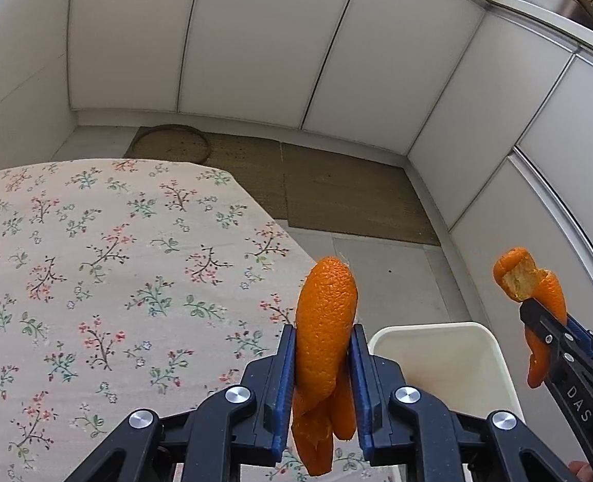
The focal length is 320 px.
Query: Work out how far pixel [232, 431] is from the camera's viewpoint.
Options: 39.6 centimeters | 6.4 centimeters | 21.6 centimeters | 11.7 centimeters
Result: 6.4 centimeters
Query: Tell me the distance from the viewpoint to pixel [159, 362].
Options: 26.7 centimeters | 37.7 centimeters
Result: 26.7 centimeters
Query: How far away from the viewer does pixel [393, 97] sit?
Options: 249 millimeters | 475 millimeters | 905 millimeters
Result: 905 millimeters
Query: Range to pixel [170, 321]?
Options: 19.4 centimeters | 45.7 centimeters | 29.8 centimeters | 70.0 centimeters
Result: 29.8 centimeters
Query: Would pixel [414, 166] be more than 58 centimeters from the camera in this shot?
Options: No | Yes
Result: Yes
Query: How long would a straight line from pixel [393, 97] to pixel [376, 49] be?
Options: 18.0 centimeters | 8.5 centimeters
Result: 18.0 centimeters
